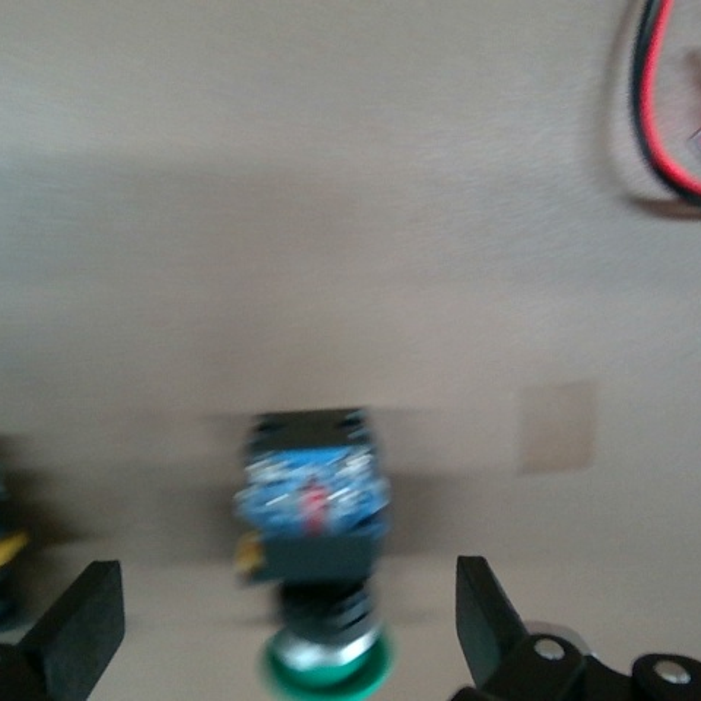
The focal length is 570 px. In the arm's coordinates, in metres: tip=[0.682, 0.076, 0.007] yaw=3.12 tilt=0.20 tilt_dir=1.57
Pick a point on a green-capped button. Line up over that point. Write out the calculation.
Green-capped button: pixel (313, 562)
Going straight down, the gripper lands at: (293, 570)
Offset right in the picture ≈ 0.006 m
Offset up in the picture ≈ 0.010 m
Picture right, in the arm's axes = (cos(yaw), sin(yaw)) = (cos(3.12), sin(3.12)) = (-1.000, 0.022)
Picture up, in the arm's axes = (-sin(yaw), cos(yaw)) = (-0.022, -1.000)
Move = offset right * picture right + offset up * picture up = 0.006 * (-1.000, 0.022) + 0.010 * (-0.022, -1.000) = (-0.006, -0.010) m
Goal = tip + move = (0.682, 0.076) + (-0.006, -0.010) = (0.676, 0.066) m
Distance to move = sqrt((-0.006)^2 + (-0.010)^2) = 0.012 m
Lined up before the move (within 0.02 m)? 0.012 < 0.02, so yes
